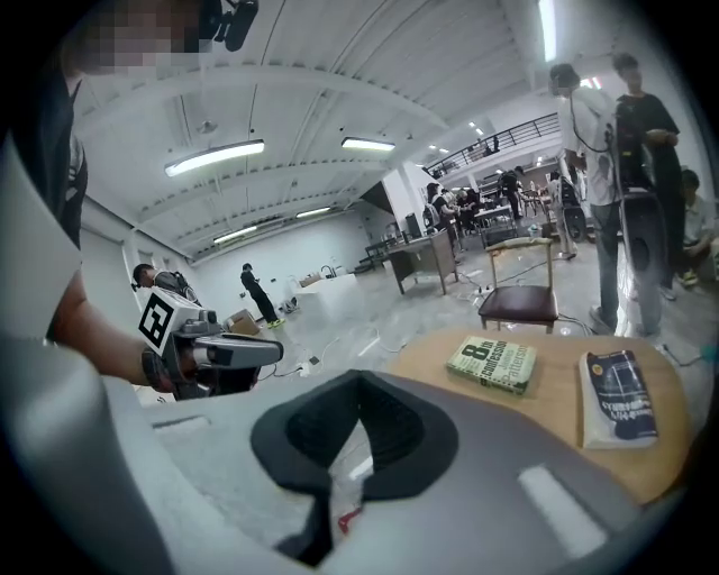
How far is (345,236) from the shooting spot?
5.028 m

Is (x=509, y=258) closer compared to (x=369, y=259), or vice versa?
(x=509, y=258)

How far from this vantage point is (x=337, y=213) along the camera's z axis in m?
4.922

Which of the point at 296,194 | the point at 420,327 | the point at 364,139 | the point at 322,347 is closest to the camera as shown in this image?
the point at 420,327

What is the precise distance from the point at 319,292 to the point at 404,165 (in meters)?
3.991

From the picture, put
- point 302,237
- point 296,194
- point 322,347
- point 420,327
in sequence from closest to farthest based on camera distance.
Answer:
point 420,327 < point 322,347 < point 296,194 < point 302,237

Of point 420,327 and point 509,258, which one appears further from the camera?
point 509,258

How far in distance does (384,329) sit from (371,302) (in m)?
1.057

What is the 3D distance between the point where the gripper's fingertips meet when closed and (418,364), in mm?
600

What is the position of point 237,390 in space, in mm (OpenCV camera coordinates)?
(-172, 144, 184)

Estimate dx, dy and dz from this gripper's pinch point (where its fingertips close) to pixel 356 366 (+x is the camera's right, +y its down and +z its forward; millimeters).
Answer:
(-29, 664, 1339)

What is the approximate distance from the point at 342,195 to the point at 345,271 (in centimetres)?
236.1

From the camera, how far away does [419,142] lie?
3.111 meters

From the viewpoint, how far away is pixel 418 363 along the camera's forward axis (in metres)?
0.609

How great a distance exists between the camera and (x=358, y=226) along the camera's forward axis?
5.075 metres

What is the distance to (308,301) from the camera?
2854 mm

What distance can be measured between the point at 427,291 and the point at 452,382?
2.064 meters

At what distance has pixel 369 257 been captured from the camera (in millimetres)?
5113

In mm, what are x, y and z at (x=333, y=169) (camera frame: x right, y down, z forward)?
(-609, -2614, 3281)

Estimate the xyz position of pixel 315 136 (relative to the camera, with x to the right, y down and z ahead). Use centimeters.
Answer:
(-73.9, -245.0, 216.6)

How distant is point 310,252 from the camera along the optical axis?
4.871 metres

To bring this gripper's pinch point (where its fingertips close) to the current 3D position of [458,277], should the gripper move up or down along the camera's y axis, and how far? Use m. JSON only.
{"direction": "up", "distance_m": 0.193}

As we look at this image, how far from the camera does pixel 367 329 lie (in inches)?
79.90

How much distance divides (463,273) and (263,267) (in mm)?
4932

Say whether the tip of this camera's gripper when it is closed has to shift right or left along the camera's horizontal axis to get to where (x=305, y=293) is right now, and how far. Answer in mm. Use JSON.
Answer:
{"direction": "left", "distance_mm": 952}

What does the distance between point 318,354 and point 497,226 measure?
13.786ft

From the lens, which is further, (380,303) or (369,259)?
(369,259)
